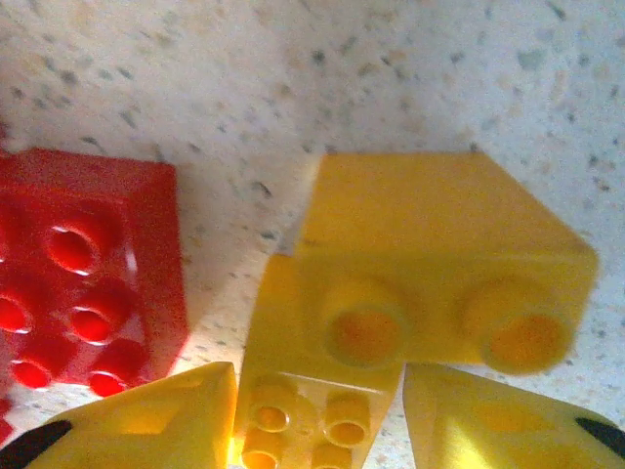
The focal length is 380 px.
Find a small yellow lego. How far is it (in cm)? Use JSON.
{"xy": [311, 422], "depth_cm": 7.4}
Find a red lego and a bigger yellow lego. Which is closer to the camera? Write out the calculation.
Red lego: pixel (88, 283), depth ≈ 6.8 cm
Bigger yellow lego: pixel (439, 264), depth ≈ 3.9 cm
Depths: 3.9 < 6.8
Closer: bigger yellow lego
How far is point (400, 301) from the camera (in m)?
0.040
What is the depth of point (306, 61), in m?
0.066
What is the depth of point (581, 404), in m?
0.099
